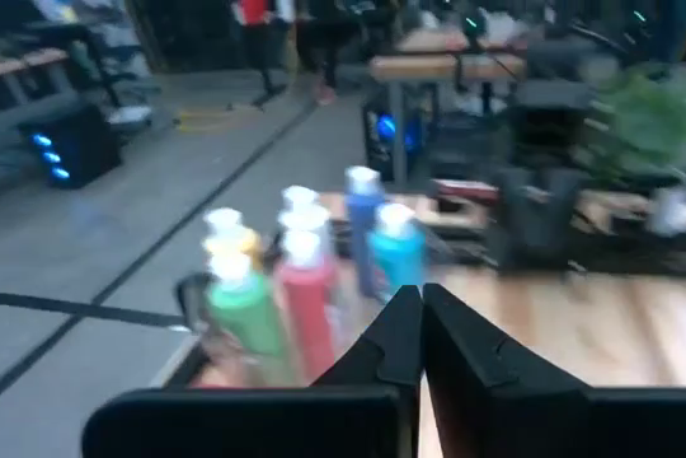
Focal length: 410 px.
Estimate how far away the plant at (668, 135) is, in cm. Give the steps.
Real span ≈ 13.5 cm
Edges: (663, 67), (672, 175)
Span in the image = √((672 − 663)² + (175 − 67)²) = 108 px
Depth = focal length × real span / span in the image = 410 × 13.5 / 108 = 51.2 cm
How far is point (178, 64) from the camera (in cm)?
487.0
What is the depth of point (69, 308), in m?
1.968
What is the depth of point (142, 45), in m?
4.556
